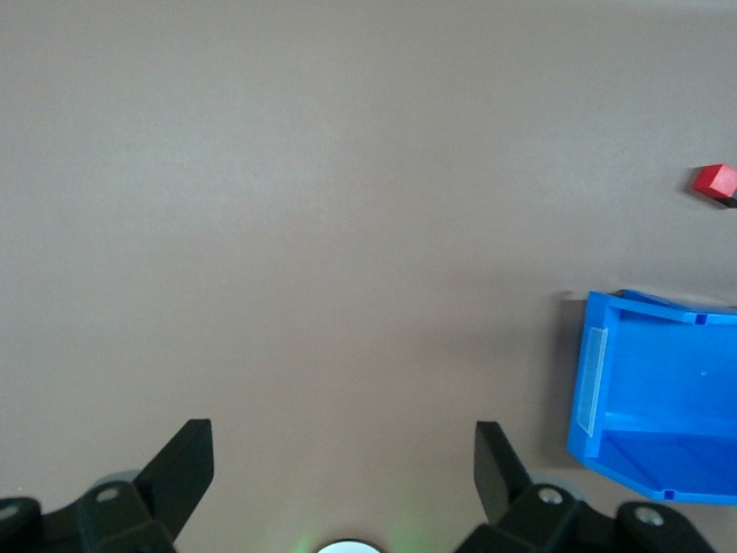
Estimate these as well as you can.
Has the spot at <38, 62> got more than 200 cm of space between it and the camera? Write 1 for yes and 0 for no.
0

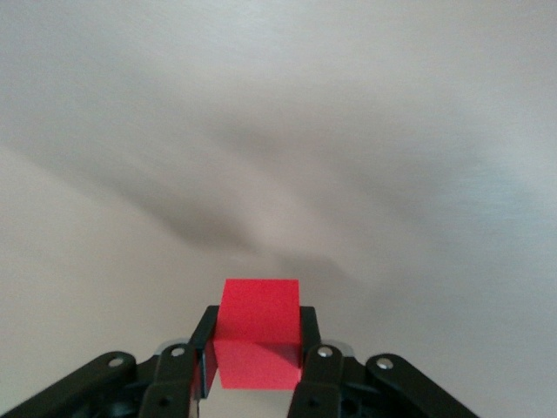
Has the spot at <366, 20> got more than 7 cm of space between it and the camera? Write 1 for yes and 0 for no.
1

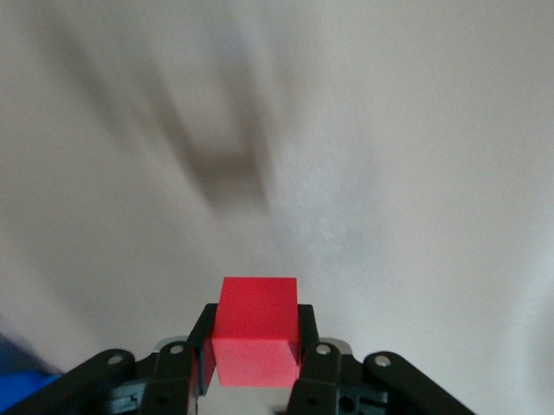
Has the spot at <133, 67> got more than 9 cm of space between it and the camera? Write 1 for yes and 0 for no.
1

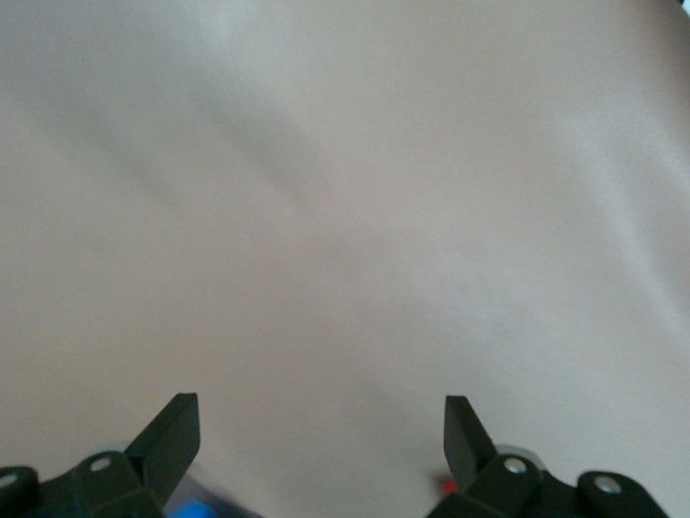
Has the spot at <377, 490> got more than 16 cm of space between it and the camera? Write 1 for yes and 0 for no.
1

